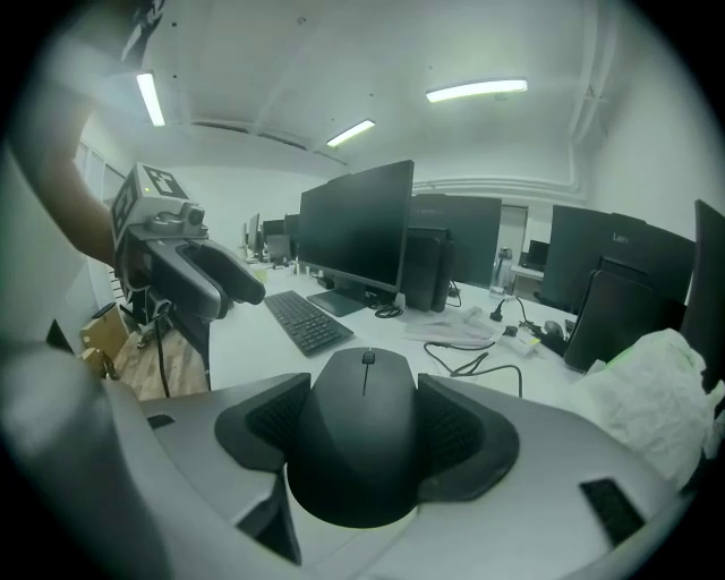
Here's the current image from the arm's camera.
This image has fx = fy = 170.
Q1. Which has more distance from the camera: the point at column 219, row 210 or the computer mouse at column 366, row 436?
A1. point at column 219, row 210

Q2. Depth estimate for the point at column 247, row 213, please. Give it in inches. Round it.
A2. 112

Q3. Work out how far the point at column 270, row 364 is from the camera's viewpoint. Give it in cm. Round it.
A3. 31

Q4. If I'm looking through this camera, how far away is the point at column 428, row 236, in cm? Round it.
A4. 60

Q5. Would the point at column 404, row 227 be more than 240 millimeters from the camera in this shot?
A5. yes

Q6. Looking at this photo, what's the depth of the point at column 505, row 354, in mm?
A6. 347

